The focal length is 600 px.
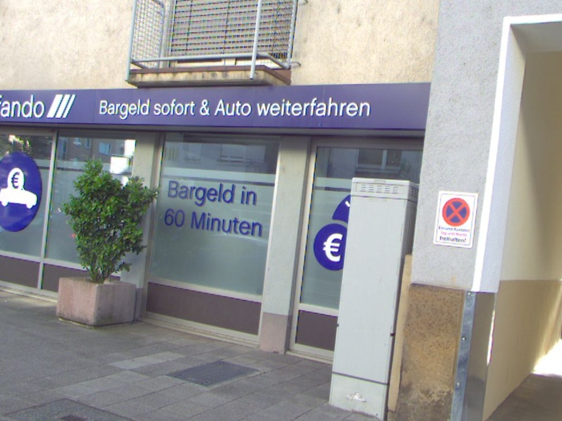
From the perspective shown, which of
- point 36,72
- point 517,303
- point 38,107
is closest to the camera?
point 517,303

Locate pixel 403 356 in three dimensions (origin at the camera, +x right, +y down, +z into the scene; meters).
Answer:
(0.97, 1.12, 4.69)

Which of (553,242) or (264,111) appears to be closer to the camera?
(264,111)

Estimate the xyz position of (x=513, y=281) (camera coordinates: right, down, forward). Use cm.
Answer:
(224, 66, 572)

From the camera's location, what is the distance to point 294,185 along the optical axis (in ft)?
22.7

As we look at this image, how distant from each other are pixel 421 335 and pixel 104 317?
13.5 ft

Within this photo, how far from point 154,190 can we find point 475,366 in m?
4.94

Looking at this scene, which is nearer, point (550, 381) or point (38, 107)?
point (550, 381)

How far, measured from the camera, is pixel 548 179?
7.47 metres

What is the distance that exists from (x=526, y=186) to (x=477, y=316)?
1990mm

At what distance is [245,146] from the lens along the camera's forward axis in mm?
8760

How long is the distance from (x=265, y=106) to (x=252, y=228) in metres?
1.44

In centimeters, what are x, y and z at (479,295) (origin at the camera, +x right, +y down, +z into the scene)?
(150, 62, 448)

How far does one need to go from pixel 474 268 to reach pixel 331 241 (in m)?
2.42

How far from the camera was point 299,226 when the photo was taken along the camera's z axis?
6880mm

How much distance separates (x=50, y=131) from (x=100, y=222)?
2.49 metres

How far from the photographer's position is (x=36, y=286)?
29.7 feet

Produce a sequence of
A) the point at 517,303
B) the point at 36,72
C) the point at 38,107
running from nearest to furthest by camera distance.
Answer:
the point at 517,303 → the point at 38,107 → the point at 36,72

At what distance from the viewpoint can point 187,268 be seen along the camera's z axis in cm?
819

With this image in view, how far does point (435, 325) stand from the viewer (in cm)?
454

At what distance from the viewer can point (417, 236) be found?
5032mm

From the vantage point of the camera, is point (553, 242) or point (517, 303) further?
point (553, 242)

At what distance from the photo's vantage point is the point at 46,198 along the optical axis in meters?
8.97
